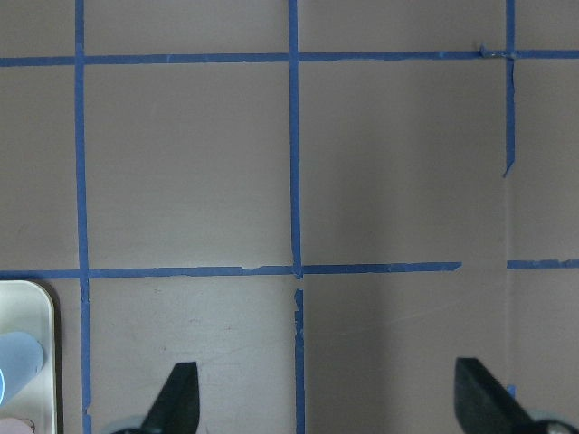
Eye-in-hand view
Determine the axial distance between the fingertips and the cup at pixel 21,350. That'd be 259 millimetres.
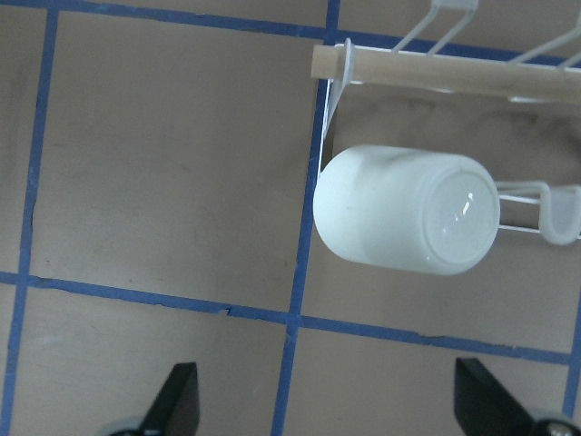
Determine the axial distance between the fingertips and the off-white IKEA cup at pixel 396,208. That'd be 46 millimetres.
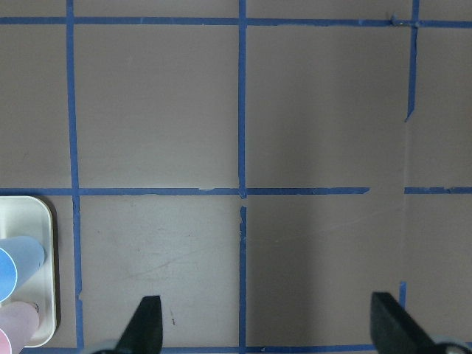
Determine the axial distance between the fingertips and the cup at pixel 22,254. That'd be 269 millimetres.
